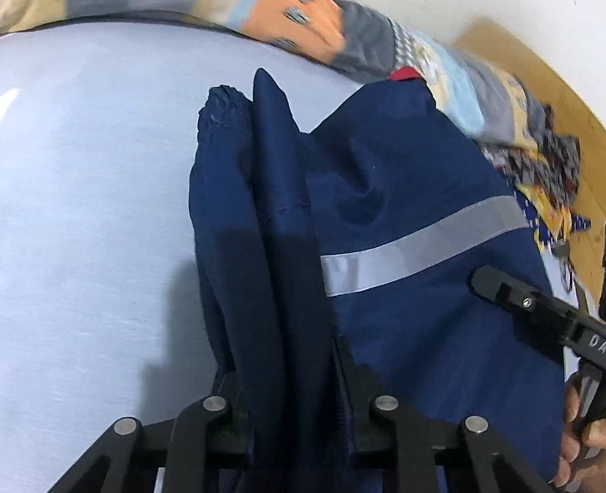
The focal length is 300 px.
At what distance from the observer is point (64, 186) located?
0.159 m

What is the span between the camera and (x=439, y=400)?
0.403 ft

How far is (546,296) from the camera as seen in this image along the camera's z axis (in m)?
0.122

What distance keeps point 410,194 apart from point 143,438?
0.607 feet

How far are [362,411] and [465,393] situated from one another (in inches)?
3.70

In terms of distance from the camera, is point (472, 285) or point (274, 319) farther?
point (472, 285)

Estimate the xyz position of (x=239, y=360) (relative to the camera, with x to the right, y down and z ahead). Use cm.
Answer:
(-2.1, 3.8, 9.4)

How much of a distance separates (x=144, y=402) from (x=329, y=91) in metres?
0.457

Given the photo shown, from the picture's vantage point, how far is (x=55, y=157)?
0.544 feet

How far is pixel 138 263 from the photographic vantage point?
0.528 feet

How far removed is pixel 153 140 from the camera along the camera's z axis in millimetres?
218

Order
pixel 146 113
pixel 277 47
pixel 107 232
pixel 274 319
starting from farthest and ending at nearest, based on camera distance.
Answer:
pixel 277 47
pixel 146 113
pixel 107 232
pixel 274 319

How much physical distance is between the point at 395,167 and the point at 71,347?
222 mm

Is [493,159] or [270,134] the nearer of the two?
[270,134]

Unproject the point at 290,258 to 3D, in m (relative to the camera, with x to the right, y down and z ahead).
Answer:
(-0.005, 0.005, 0.115)

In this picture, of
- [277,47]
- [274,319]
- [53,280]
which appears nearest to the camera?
[274,319]

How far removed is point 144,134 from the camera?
0.217 meters

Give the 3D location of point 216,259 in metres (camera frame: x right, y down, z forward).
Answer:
(-0.032, 0.005, 0.108)

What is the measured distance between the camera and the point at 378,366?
0.416ft

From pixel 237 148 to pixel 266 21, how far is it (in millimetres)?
413

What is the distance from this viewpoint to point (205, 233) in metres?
0.112

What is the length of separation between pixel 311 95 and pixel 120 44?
28.7cm
